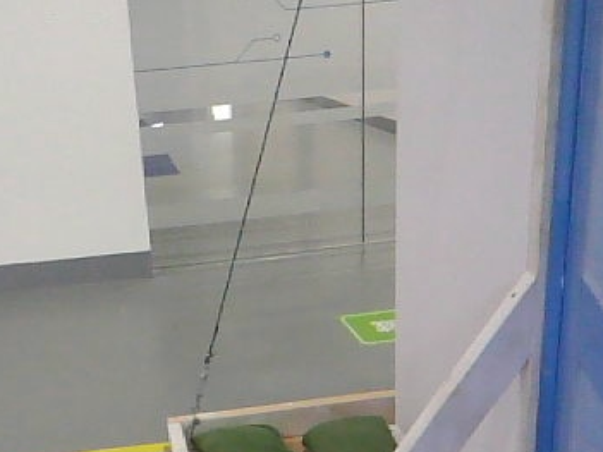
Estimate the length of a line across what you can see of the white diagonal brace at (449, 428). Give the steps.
Physical size ≈ 8.2 cm
Edge pixels: (424, 410), (466, 440)
Apparent size = √((466 − 424)² + (440 − 410)²) = 52 px
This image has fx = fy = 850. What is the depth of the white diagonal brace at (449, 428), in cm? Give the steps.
Depth = focal length × physical size ÷ apparent size = 850 × 8.2 ÷ 52 = 134.0 cm
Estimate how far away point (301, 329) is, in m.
2.745
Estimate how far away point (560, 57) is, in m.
1.147
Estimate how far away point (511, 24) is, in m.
1.268
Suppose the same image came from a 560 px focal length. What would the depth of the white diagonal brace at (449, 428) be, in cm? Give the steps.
Depth = focal length × physical size ÷ apparent size = 560 × 8.2 ÷ 52 = 88.3 cm
